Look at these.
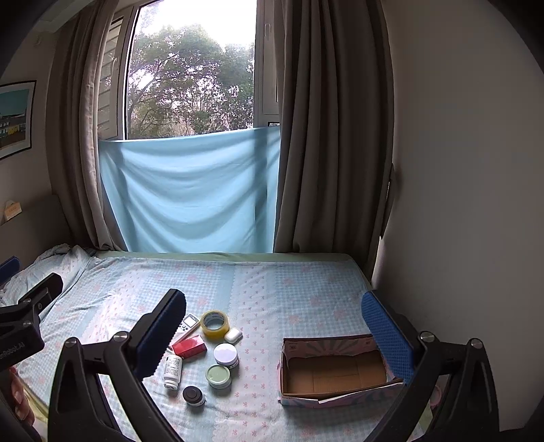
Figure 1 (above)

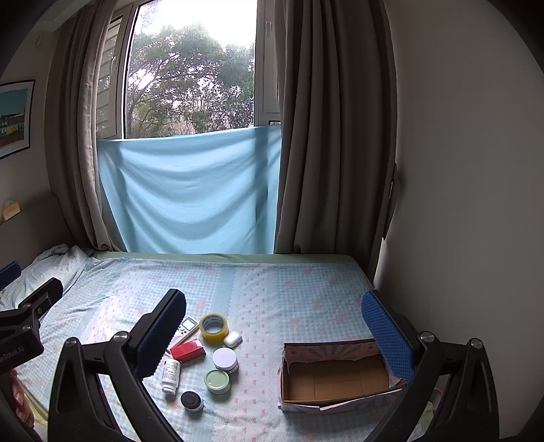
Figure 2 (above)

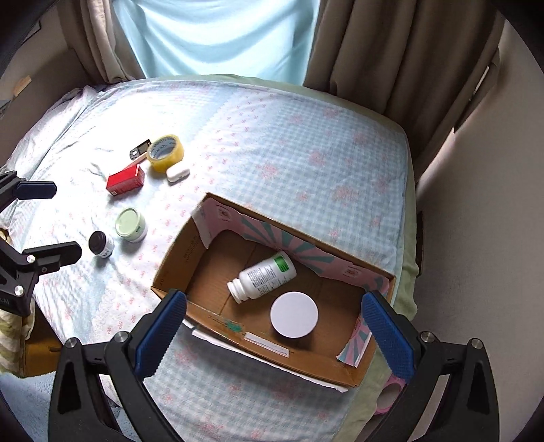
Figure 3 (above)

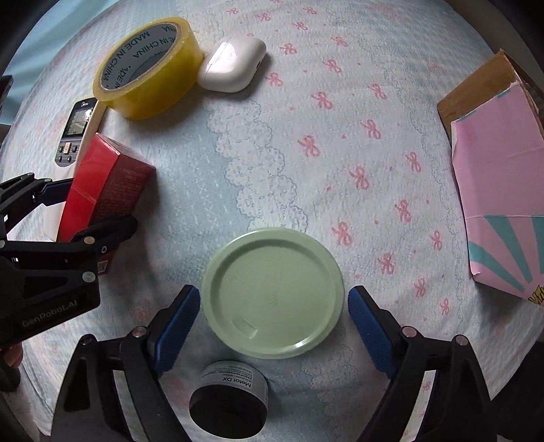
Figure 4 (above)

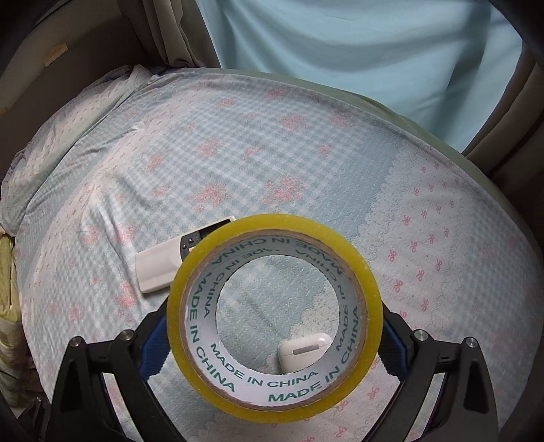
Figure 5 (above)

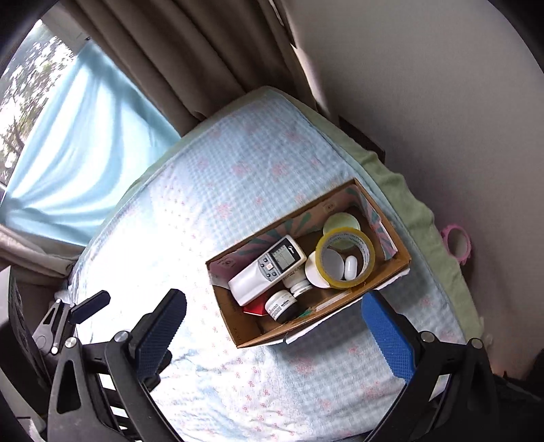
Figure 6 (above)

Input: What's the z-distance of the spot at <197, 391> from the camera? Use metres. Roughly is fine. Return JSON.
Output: {"value_m": 0.40}
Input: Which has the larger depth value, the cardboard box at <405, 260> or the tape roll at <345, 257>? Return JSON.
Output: {"value": "tape roll"}
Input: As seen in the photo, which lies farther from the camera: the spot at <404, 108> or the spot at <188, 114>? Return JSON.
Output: {"value": "spot at <188, 114>"}
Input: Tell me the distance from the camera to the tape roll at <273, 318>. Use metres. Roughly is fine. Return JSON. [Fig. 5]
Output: {"value_m": 0.22}
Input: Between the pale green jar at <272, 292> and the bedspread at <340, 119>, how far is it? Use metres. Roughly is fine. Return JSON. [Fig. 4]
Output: {"value_m": 0.12}
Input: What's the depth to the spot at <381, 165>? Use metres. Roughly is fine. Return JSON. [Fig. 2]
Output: {"value_m": 0.85}
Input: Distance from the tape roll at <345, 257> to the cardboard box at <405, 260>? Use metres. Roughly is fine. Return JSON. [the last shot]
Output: {"value_m": 0.12}
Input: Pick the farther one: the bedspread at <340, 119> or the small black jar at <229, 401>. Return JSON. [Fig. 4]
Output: {"value": "bedspread"}
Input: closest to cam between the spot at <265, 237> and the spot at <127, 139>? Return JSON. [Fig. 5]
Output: {"value": "spot at <265, 237>"}
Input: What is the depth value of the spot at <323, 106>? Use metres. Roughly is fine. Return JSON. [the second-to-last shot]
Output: {"value_m": 0.36}
